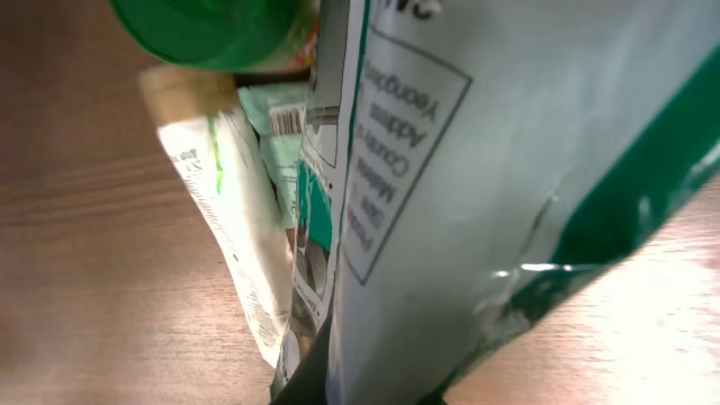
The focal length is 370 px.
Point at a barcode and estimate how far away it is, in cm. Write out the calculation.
Pixel: (286, 116)
Opposite edges: (286, 107), (289, 134)
Apparent span = √((289 − 286)² + (134 − 107)²) = 27 px
Physical span ≈ 1.3 cm
Distance from the camera = focal length × physical span / apparent span = 370 × 1.3 / 27 = 17.8 cm
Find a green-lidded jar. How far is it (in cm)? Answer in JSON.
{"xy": [223, 35], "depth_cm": 11.9}
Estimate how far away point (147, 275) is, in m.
0.286
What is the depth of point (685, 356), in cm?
19.4
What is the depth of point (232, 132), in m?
0.183
